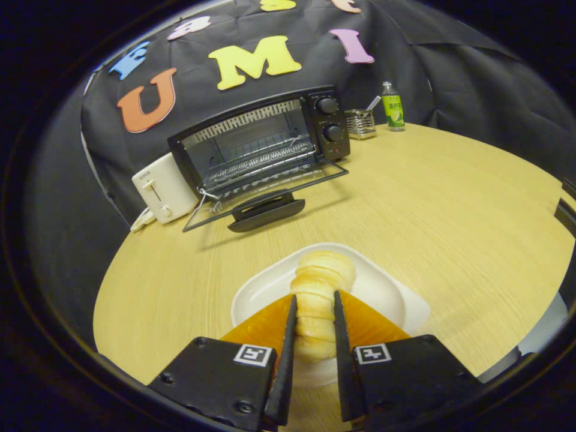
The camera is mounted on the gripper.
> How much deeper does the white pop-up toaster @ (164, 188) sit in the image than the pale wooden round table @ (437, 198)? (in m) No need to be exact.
0.16 m
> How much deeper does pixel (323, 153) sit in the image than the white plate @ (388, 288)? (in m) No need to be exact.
0.24 m
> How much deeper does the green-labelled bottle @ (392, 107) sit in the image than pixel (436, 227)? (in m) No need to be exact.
0.29 m
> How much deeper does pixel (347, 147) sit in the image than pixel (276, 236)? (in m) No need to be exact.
0.12 m
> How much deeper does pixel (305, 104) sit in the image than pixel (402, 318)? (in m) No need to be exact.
0.20 m
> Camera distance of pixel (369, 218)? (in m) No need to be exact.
0.22 m
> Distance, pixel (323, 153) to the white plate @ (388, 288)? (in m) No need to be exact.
0.32 m
